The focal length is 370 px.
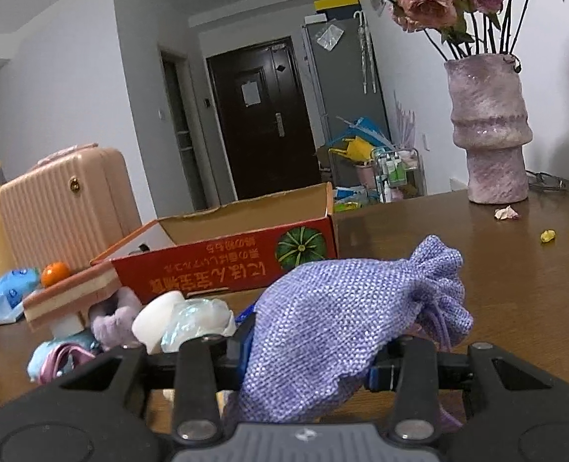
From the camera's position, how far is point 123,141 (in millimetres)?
2808

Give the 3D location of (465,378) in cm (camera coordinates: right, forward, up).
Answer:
(4.7, 8.3, -3.9)

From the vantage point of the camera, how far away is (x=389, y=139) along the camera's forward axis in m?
2.98

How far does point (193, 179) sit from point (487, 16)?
384.3cm

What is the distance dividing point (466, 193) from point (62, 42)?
3473mm

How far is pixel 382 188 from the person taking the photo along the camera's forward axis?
220.6 centimetres

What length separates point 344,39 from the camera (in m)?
2.82

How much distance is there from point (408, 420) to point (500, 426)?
1.7cm

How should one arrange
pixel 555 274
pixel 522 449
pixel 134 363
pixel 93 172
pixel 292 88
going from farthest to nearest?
1. pixel 292 88
2. pixel 93 172
3. pixel 555 274
4. pixel 134 363
5. pixel 522 449

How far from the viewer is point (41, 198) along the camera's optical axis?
0.63 m

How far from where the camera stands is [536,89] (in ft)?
2.05

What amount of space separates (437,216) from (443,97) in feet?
3.44

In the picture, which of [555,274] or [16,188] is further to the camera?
[16,188]

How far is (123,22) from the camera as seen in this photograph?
8.685 ft

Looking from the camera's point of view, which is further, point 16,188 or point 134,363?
point 16,188

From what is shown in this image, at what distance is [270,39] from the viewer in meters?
4.50

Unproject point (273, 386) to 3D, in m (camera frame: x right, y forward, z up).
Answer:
(-0.003, 0.094, -0.042)

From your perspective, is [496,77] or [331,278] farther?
[496,77]

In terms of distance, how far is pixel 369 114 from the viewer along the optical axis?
299.7cm

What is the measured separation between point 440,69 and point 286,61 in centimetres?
372.7

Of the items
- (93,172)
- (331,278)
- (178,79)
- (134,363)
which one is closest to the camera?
(134,363)

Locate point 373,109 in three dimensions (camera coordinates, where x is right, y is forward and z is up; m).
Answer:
(0.747, 2.983, 1.045)

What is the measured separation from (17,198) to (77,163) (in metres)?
0.19
